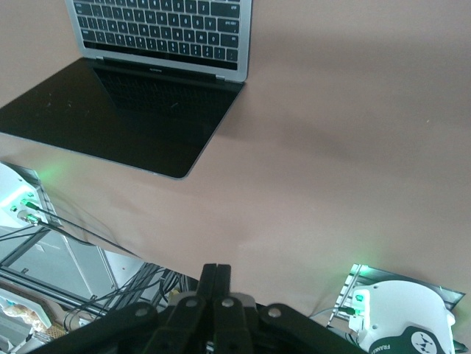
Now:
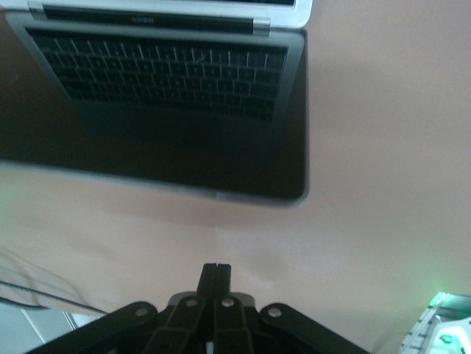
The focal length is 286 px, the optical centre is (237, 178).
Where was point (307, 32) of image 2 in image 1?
[248, 83]
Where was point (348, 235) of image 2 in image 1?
[287, 213]
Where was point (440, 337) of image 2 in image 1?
[355, 296]
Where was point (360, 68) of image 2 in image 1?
[281, 106]
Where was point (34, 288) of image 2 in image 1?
[85, 228]
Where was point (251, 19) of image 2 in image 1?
[214, 74]
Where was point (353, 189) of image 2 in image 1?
[286, 181]
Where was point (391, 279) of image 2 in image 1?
[321, 249]
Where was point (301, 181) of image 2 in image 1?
[185, 171]
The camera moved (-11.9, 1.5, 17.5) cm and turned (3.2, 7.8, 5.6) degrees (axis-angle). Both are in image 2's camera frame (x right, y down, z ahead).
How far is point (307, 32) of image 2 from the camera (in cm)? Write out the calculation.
Same point in image 1: (248, 83)
Lens distortion: small
Without the rotation = (248, 83) rotated by (-3.2, -7.8, -5.6) degrees = (201, 101)
Parallax in x = 201 - 307 = -106 px
Pixels from centre = 201 - 237 = -36 px
Depth = (focal length × move right - pixels from centre × move ahead) / parallax = (286 × (-11.9) - (-36) × 17.5) / (-106) = (-3403.4 - (-630)) / (-106) = -2773.4 / (-106) = 26.2 cm
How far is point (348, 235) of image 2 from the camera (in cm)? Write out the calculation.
Same point in image 1: (287, 213)
Lens distortion: small
Without the rotation = (287, 213) rotated by (-3.2, -7.8, -5.6) degrees = (252, 226)
Parallax in x = 252 - 348 = -96 px
Pixels from centre = 252 - 237 = 15 px
Depth = (focal length × move right - pixels from centre × move ahead) / parallax = (286 × (-11.9) - 15 × 17.5) / (-96) = (-3403.4 - 262.5) / (-96) = -3665.9 / (-96) = 38.2 cm
